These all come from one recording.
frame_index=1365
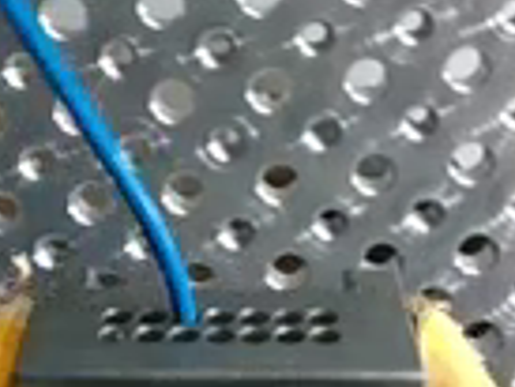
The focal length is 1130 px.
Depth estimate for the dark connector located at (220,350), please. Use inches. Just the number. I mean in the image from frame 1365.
4.6
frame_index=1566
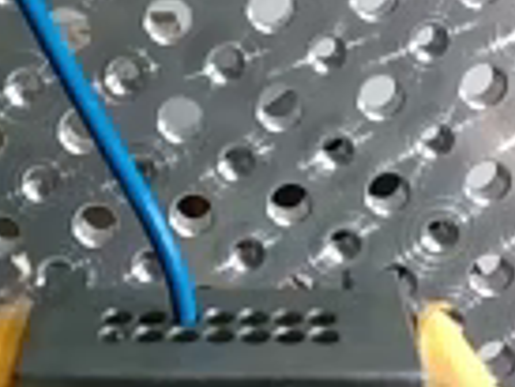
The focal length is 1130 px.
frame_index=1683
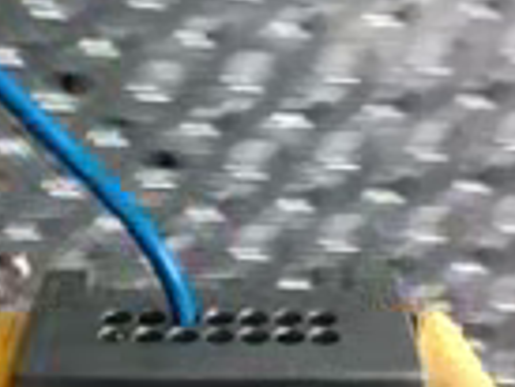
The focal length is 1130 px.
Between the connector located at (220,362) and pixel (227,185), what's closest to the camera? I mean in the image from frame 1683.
connector located at (220,362)
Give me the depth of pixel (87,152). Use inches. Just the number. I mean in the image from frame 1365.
9.3
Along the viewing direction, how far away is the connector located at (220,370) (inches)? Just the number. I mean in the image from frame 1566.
4.5
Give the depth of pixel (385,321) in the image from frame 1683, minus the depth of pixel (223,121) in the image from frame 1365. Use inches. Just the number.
-4.4
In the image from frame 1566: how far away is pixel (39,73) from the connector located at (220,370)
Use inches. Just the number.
4.7
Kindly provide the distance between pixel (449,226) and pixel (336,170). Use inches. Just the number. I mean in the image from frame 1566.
1.1
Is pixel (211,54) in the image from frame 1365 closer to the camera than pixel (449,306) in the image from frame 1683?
Yes.
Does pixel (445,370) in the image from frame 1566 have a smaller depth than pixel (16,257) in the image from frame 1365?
Yes.
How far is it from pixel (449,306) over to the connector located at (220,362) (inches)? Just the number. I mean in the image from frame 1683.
6.5
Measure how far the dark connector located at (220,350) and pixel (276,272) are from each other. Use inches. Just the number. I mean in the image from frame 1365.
5.1
